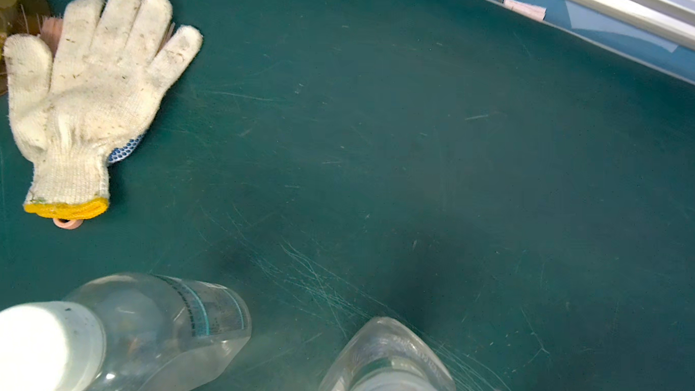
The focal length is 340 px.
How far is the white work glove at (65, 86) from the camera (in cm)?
28.5
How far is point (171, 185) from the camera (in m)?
0.32
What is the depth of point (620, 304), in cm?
32.4
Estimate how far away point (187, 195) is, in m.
0.32
